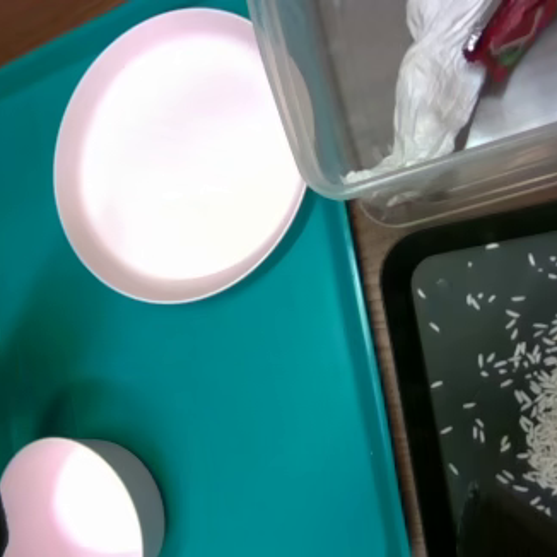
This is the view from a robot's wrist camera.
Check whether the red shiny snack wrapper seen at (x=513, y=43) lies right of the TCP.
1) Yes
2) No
1
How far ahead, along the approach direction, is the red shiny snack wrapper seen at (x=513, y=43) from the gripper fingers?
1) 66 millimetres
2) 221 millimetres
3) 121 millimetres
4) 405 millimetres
2
